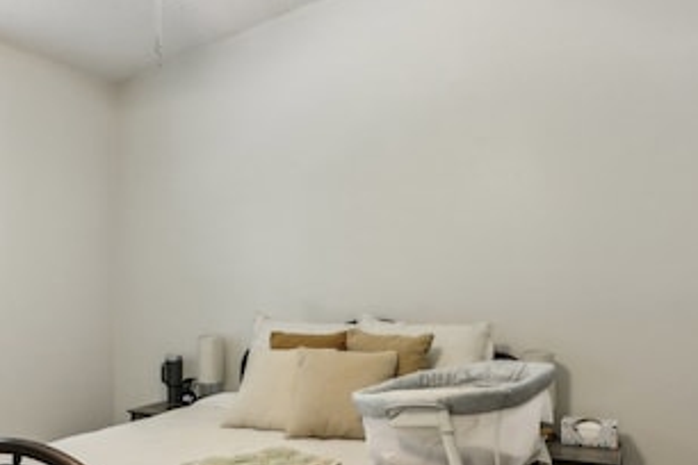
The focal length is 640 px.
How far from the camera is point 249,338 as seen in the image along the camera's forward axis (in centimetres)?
365

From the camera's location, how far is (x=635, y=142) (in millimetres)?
2871

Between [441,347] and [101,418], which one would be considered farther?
[101,418]

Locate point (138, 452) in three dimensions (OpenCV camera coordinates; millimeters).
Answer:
(-750, 789, 2224)

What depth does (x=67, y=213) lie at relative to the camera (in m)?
3.82

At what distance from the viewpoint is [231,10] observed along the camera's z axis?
3600 mm

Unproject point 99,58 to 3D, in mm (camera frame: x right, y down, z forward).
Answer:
(-1443, -990, 3856)

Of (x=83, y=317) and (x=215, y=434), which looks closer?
(x=215, y=434)

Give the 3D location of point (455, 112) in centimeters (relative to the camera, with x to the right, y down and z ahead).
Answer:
(53, -58, 324)

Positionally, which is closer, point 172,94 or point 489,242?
point 489,242

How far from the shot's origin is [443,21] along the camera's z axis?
332 cm

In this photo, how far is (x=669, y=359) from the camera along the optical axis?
2.72m

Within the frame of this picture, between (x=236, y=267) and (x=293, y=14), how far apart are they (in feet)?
4.78

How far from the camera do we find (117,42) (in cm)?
372

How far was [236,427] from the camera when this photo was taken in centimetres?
266

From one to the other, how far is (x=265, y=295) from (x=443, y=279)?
3.46 ft

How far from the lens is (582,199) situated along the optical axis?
2.94m

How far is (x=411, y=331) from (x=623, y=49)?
1.58 metres

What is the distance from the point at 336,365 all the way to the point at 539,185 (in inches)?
51.2

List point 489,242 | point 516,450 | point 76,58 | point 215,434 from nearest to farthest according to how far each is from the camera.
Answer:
point 516,450
point 215,434
point 489,242
point 76,58

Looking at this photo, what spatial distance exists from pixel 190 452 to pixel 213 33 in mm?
2501

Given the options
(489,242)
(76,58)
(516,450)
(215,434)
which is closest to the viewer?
(516,450)

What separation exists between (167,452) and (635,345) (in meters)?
2.02
